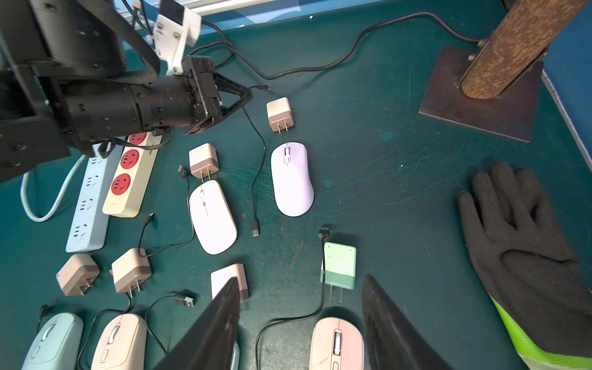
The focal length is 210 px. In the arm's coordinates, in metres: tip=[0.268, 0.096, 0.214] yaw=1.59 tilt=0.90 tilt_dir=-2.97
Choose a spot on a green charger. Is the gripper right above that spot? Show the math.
Green charger: at (338, 266)
Spot straight below the gripper: (322, 284)
Offset right in the picture ≈ 0.019 m
Offset up in the picture ≈ 0.020 m
Picture right, in the arm's axes = (cos(yaw), sin(yaw)) = (cos(1.59), sin(1.59)) = (-0.019, 1.000)
Picture up, in the arm's axes = (-sin(yaw), cos(yaw)) = (-1.000, -0.019)
Move = offset right × picture right + offset up × picture up = 0.019 × (-0.019, 1.000) + 0.020 × (-1.000, -0.019) = (-0.020, 0.019) m
New position = tip + move = (0.268, 0.096) + (-0.020, 0.019) = (0.248, 0.115) m
Distance to move = √((-0.020)² + 0.019²) = 0.028 m
Lined up (within 0.02 m)? 0.028 ≥ 0.02, so no
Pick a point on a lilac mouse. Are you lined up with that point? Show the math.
Lilac mouse: at (292, 180)
Spot straight below the gripper: (322, 284)
Offset right in the picture ≈ -0.041 m
Offset up in the picture ≈ 0.130 m
Picture right, in the arm's axes = (cos(yaw), sin(yaw)) = (cos(1.59), sin(1.59)) = (-0.019, 1.000)
Picture up, in the arm's axes = (-sin(yaw), cos(yaw)) = (-1.000, -0.019)
Move = offset right × picture right + offset up × picture up = -0.041 × (-0.019, 1.000) + 0.130 × (-1.000, -0.019) = (-0.129, -0.043) m
New position = tip + move = (0.268, 0.096) + (-0.129, -0.043) = (0.139, 0.053) m
Distance to move = √((-0.129)² + (-0.043)²) = 0.136 m
Lined up (within 0.02 m)? 0.136 ≥ 0.02, so no
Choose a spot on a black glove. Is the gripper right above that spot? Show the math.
Black glove: at (525, 244)
Spot straight below the gripper: (322, 284)
Offset right in the picture ≈ 0.233 m
Offset up in the picture ≈ 0.042 m
Picture right, in the arm's axes = (cos(yaw), sin(yaw)) = (cos(1.59), sin(1.59)) = (-0.019, 1.000)
Picture up, in the arm's axes = (-sin(yaw), cos(yaw)) = (-1.000, -0.019)
Move = offset right × picture right + offset up × picture up = 0.233 × (-0.019, 1.000) + 0.042 × (-1.000, -0.019) = (-0.046, 0.232) m
New position = tip + move = (0.268, 0.096) + (-0.046, 0.232) = (0.222, 0.328) m
Distance to move = √((-0.046)² + 0.232²) = 0.237 m
Lined up (within 0.02 m)? 0.237 ≥ 0.02, so no
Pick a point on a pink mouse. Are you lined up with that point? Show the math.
Pink mouse: at (336, 343)
Spot straight below the gripper: (322, 284)
Offset right in the picture ≈ 0.012 m
Offset up in the picture ≈ -0.056 m
Picture right, in the arm's axes = (cos(yaw), sin(yaw)) = (cos(1.59), sin(1.59)) = (-0.019, 1.000)
Picture up, in the arm's axes = (-sin(yaw), cos(yaw)) = (-1.000, -0.019)
Move = offset right × picture right + offset up × picture up = 0.012 × (-0.019, 1.000) + (-0.056) × (-1.000, -0.019) = (0.056, 0.013) m
New position = tip + move = (0.268, 0.096) + (0.056, 0.013) = (0.324, 0.109) m
Distance to move = √(0.056² + 0.013²) = 0.057 m
Lined up (within 0.02 m)? 0.057 ≥ 0.02, so no
